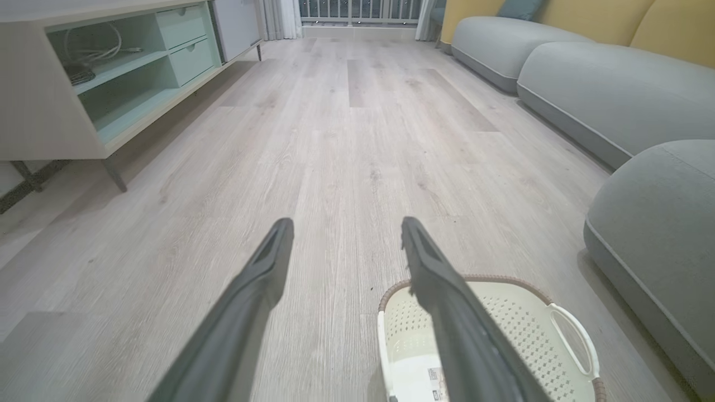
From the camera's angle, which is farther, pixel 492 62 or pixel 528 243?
pixel 492 62

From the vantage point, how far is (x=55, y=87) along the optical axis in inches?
25.78

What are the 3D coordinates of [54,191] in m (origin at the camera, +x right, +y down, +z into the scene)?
(-1.100, -0.005, 0.952)

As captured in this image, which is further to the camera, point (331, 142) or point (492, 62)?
point (492, 62)

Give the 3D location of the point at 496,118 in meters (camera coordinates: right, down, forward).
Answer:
(0.791, -0.418, 1.515)

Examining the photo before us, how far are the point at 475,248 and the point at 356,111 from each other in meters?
1.074

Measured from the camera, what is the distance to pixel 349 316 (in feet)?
1.977

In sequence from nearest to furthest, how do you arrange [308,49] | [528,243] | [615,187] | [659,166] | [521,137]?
[659,166] < [615,187] < [528,243] < [521,137] < [308,49]

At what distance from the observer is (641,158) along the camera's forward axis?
554 mm

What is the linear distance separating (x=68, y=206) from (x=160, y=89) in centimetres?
61.3

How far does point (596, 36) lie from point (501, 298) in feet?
7.219

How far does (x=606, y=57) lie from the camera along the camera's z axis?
3.818 feet

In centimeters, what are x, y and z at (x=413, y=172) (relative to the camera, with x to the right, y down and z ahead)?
(22.8, -7.9, 106.5)

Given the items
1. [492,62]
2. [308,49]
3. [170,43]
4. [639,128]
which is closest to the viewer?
[639,128]

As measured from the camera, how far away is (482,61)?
2.062 metres

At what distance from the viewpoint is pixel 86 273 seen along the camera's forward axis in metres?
0.679

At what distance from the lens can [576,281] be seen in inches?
26.59

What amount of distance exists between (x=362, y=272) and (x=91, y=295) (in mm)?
658

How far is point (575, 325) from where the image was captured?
402 millimetres

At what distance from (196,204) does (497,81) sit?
199.0cm

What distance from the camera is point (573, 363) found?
0.397 meters

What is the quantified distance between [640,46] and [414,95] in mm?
1320

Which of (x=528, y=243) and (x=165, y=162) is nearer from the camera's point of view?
(x=528, y=243)
